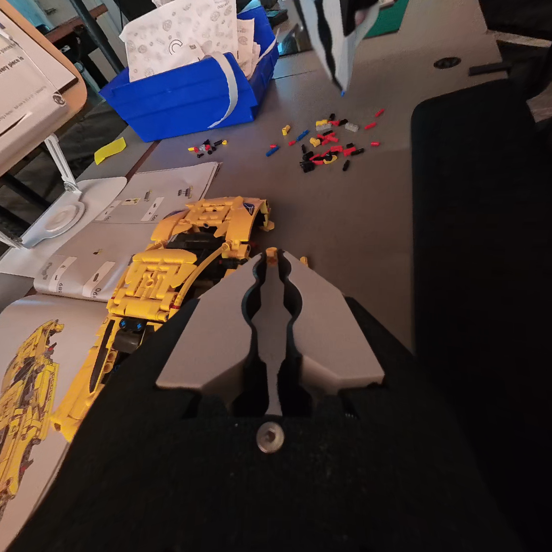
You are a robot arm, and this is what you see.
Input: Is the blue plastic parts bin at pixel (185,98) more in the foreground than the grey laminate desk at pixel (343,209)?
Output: nope
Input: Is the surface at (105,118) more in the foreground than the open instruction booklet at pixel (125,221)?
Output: nope
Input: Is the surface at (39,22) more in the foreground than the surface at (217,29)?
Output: nope
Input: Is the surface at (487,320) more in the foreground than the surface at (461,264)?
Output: yep
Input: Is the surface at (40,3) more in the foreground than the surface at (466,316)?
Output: nope
